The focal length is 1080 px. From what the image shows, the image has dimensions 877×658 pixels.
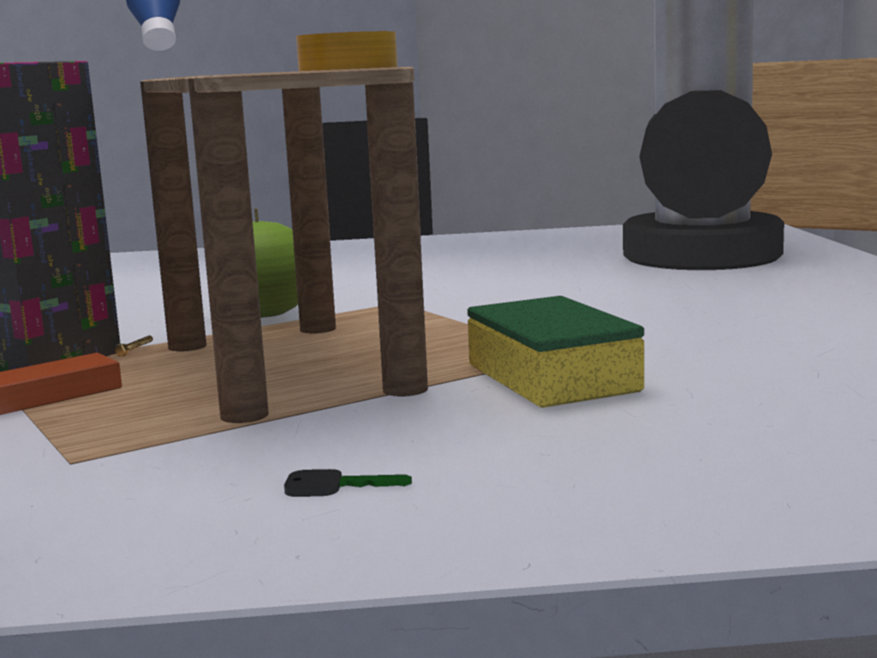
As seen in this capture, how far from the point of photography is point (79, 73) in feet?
2.238

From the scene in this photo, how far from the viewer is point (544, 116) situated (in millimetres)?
4416

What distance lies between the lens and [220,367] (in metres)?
0.565

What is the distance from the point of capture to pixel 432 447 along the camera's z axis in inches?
20.52

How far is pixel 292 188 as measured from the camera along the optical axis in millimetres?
740

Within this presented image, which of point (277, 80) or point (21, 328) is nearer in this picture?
point (277, 80)

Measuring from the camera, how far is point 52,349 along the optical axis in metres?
0.684

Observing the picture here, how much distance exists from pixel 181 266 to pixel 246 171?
0.184 m

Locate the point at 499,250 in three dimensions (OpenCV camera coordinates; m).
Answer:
(0.061, -0.078, 1.076)

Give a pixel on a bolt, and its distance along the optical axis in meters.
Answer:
(132,345), 0.728 meters

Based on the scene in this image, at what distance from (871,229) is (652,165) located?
1.126 meters

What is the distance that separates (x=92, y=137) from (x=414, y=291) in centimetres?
25.4

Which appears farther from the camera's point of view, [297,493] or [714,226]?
[714,226]

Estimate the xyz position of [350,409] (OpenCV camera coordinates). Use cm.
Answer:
(-4.7, 4.4, 58.6)

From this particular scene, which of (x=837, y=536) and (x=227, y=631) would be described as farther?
(x=837, y=536)

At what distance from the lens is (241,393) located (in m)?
0.565

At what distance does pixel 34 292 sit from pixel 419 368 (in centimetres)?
25.2

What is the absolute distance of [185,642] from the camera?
0.370 m
